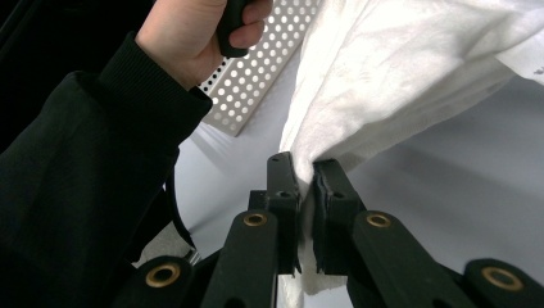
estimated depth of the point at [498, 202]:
173 mm
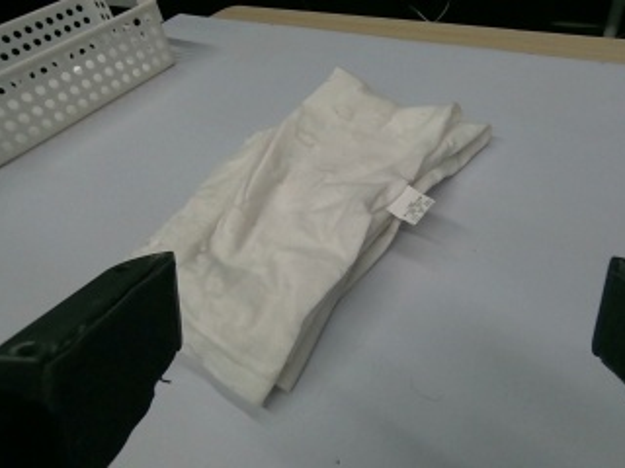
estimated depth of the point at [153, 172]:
377 mm
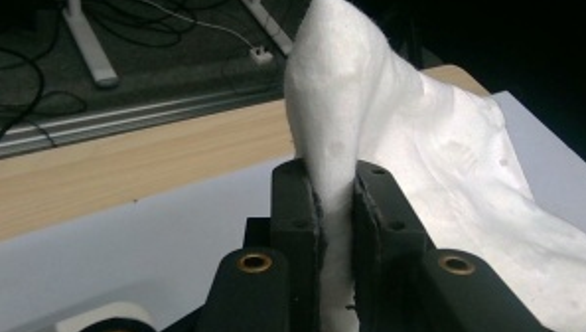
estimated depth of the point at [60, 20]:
1505 mm
